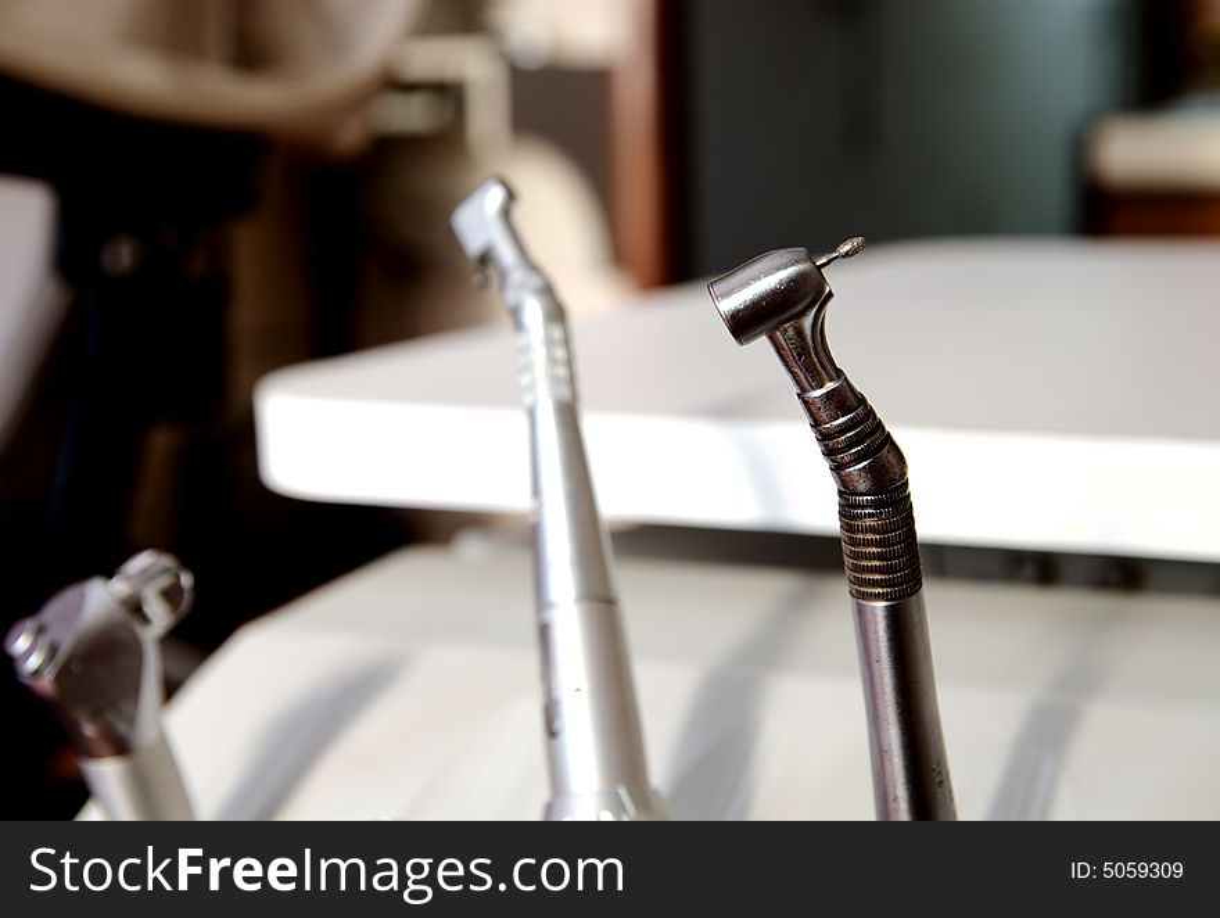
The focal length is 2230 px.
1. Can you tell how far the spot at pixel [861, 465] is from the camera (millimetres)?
277 mm
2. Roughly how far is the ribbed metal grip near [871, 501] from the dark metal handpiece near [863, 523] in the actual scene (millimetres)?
4 mm
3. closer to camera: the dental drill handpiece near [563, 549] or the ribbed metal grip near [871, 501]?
the ribbed metal grip
